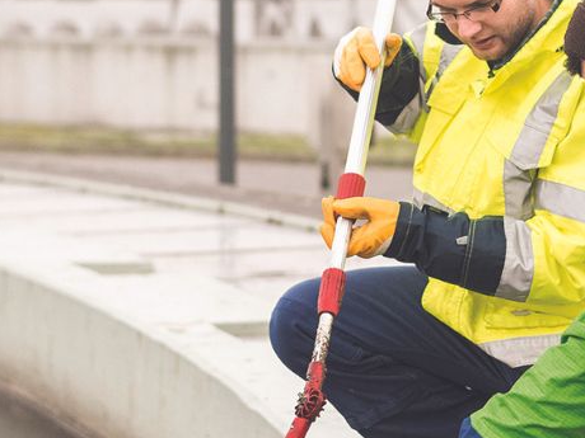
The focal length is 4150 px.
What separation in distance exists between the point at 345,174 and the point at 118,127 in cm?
4529

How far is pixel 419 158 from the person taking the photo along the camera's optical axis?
9.50m

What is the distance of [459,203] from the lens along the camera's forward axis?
29.7 ft

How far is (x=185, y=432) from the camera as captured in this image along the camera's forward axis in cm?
1313

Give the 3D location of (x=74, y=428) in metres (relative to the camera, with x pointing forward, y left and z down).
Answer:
(15.77, 0.83, 0.80)

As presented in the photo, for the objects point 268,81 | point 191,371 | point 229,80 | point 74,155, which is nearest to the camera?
point 191,371

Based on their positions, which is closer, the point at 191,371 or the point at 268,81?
the point at 191,371

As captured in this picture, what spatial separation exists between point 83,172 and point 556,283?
24.6m

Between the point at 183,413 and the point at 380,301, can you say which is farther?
the point at 183,413

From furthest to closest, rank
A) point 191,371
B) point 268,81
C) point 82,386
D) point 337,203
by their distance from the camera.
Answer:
point 268,81 → point 82,386 → point 191,371 → point 337,203

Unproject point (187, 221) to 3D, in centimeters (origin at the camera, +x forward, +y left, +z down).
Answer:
(2423, 61, 2)

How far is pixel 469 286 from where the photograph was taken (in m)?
8.62

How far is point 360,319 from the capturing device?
9622 millimetres

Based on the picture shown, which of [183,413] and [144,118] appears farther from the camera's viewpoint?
[144,118]

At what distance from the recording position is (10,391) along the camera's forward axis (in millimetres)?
17293

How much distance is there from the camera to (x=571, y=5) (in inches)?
351

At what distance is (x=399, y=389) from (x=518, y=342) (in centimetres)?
63

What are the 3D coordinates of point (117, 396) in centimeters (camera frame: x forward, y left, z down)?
(1473, 62, 63)

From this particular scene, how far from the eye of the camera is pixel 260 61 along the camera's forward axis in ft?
168

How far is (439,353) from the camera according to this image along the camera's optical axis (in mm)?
9567

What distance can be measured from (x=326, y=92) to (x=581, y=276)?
24.3 m

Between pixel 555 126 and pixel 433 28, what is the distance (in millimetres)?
1090

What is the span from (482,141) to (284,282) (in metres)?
9.52
